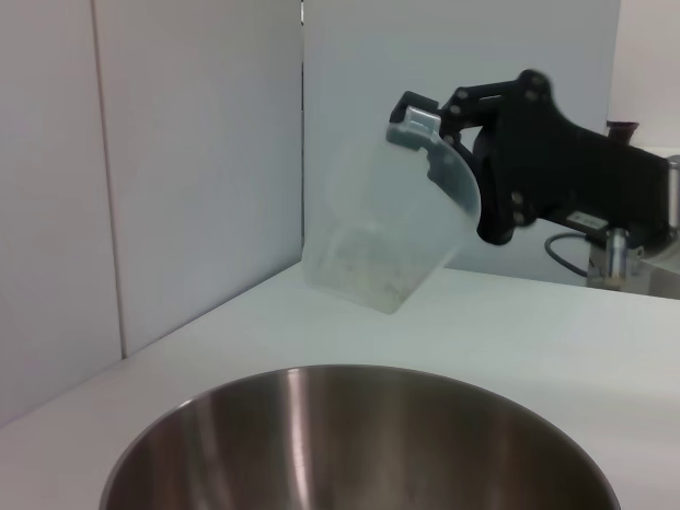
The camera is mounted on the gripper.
closer: the surface at column 237, row 479 or the surface at column 56, row 126	The surface at column 237, row 479.
closer: the surface at column 294, row 433 or the surface at column 256, row 197	The surface at column 294, row 433.
closer: the surface at column 366, row 385 or the surface at column 575, row 244	The surface at column 366, row 385.
the surface at column 196, row 355 camera depth	0.627m.
